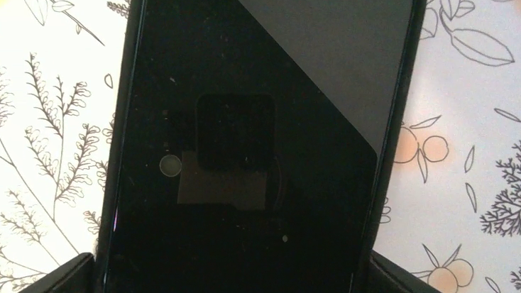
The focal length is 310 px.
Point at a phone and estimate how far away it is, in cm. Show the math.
Position in the image: (266, 71)
Edges: (112, 139), (387, 176)
Size in the image = √((387 - 112)² + (176 - 139)²) = 277 px
Real size ≈ 8.3 cm
Distance from the camera = focal length · real size / size in the image = 310 · 8.3 / 277 = 9.3 cm
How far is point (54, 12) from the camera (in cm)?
8.9
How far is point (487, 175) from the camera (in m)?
0.094
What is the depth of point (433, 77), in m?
0.091
